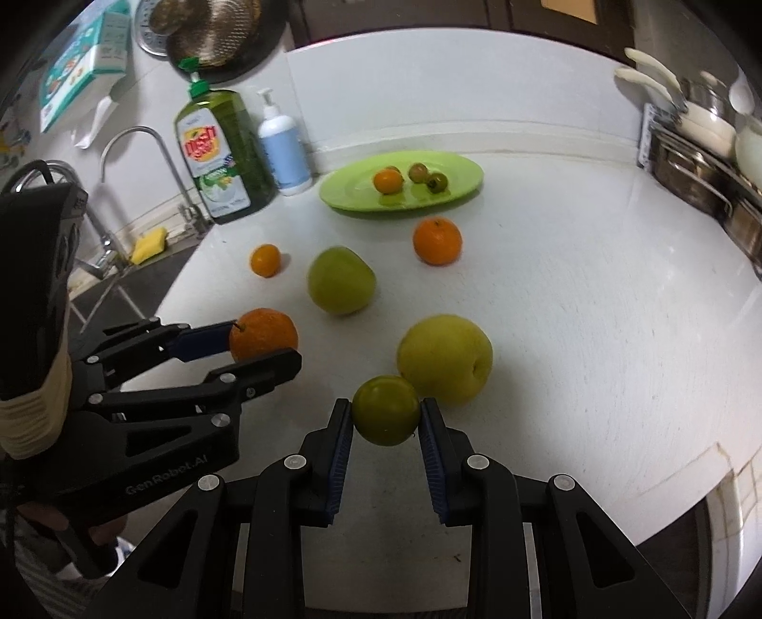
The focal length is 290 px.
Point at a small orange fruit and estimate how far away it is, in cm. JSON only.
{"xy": [437, 241], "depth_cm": 22.8}
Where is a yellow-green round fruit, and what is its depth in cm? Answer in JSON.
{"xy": [385, 404], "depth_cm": 11.0}
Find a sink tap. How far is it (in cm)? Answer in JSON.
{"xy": [191, 214], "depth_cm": 41.7}
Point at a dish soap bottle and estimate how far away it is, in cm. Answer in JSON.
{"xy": [213, 127], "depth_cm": 29.2}
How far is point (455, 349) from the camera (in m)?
0.14
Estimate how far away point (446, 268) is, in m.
0.25
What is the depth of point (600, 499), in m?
0.11
